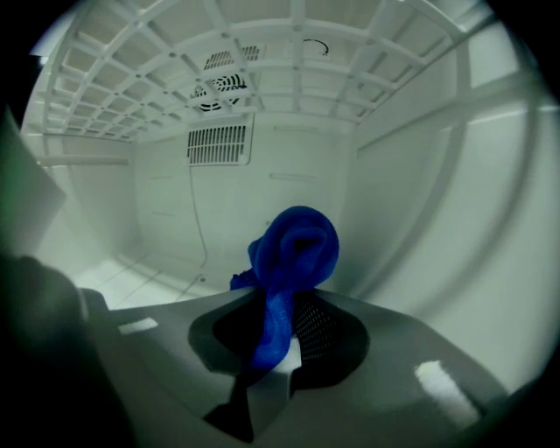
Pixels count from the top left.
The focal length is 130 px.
The depth of the point at <376, 185> is 9.0 centimeters.
The distance between the lens and the blue cloth located at <297, 248> is 9.4 centimeters.
The distance between the lens and the point at <339, 312> is 6.1 centimeters.
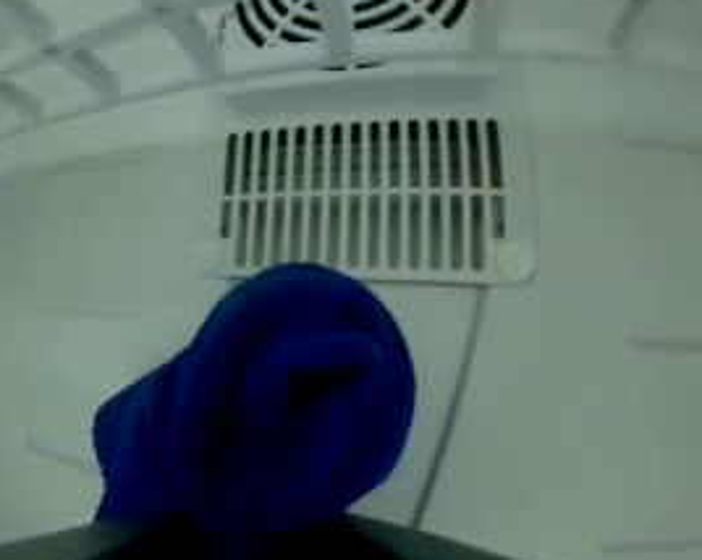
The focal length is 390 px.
The depth of the point at <244, 333> is 8.9 centimeters.
The distance between the lens and the bunched blue cloth located at <271, 414> is 8.5 centimeters.
The distance between the lens and the fan vent located at <420, 1> is 11.4 centimeters.
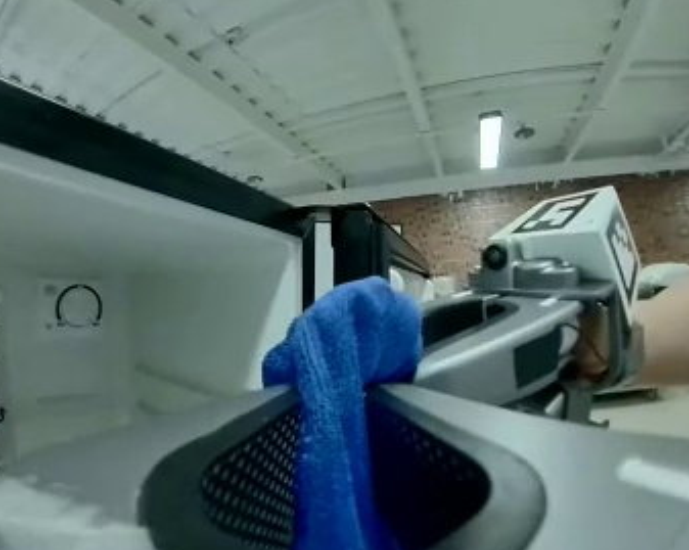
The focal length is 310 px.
The depth of the point at <598, 205> is 16.4 centimeters.
The distance between the lens and the cloth located at <342, 481> is 9.3 centimeters.
The distance between the lens and the point at <211, 420> is 8.0 centimeters.
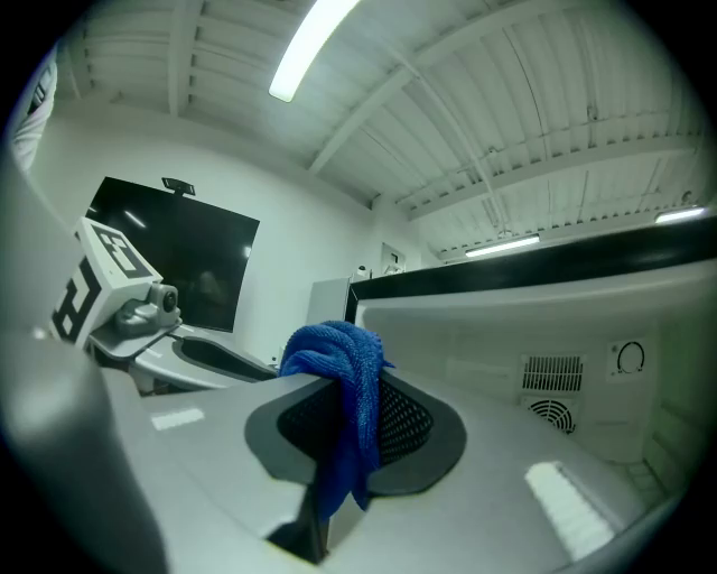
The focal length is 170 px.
The depth of the cloth located at <335, 369> is 8.6 centimeters.
The distance between the lens and the point at <322, 216> is 177.6 centimeters.
The distance between the lens and the point at <300, 133> is 138.6 centimeters.
